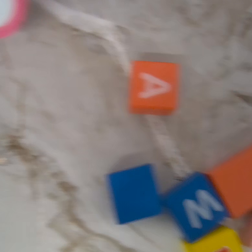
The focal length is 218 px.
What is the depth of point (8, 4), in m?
0.122
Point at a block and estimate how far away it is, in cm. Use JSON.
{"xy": [153, 88], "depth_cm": 13.8}
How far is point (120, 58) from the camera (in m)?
0.154
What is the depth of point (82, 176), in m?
0.148
